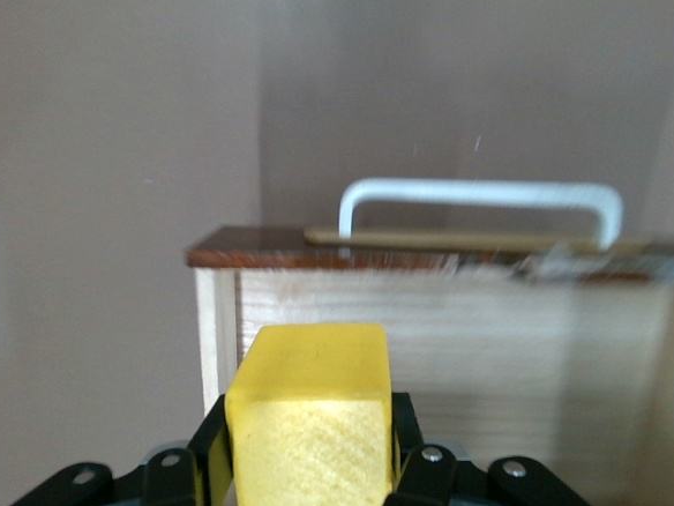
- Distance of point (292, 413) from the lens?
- 13.2 centimetres
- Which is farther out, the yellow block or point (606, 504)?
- point (606, 504)
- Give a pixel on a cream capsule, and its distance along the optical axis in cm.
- I don't see the cream capsule anywhere in the frame.
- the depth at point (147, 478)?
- 10.7 centimetres
